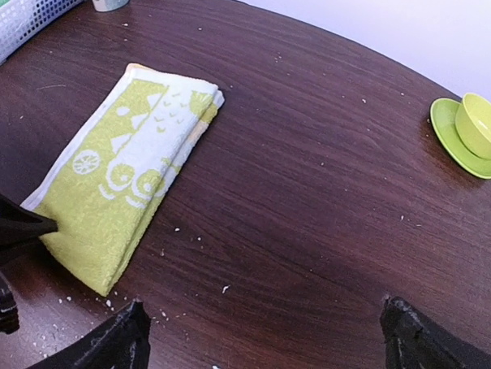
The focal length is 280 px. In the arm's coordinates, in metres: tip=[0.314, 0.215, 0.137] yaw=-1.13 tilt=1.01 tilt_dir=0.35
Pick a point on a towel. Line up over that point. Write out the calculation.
Towel: at (105, 186)
Spot straight below the gripper: (246, 327)
Offset right in the picture: about -0.134 m
Offset up in the picture: about 0.112 m
Picture right, in the arm's axes = (cos(yaw), sin(yaw)) = (cos(-1.13), sin(-1.13)) = (0.427, -0.904)
Picture up, in the arm's axes = (-sin(yaw), cos(yaw)) = (0.904, 0.427)
Move = offset right * picture right + offset up * picture up = -0.134 * (0.427, -0.904) + 0.112 * (0.904, 0.427) = (0.044, 0.169) m
Target = tip + move = (0.314, 0.215) + (0.044, 0.169) = (0.358, 0.384) m
Length of the move = sqrt(0.044^2 + 0.169^2) = 0.175 m
Lined up before the move (within 0.02 m)? 0.175 >= 0.02, so no
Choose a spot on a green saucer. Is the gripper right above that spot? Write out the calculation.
Green saucer: at (445, 108)
Spot straight below the gripper: (246, 327)
Offset right in the picture: about 0.309 m
Offset up in the picture: about 0.279 m
Picture right, in the arm's axes = (cos(yaw), sin(yaw)) = (cos(-1.13), sin(-1.13)) = (0.427, -0.904)
Picture up, in the arm's axes = (-sin(yaw), cos(yaw)) = (0.904, 0.427)
Move = offset right * picture right + offset up * picture up = 0.309 * (0.427, -0.904) + 0.279 * (0.904, 0.427) = (0.384, -0.160) m
Target = tip + move = (0.314, 0.215) + (0.384, -0.160) = (0.698, 0.055) m
Length of the move = sqrt(0.384^2 + (-0.160)^2) = 0.416 m
Lined up (within 0.02 m)? 0.416 >= 0.02, so no
